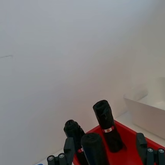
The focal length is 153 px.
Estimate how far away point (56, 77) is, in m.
0.490
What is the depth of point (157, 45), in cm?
67.9
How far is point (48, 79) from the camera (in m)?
0.478
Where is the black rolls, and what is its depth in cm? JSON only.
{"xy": [96, 152], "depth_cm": 27.7}
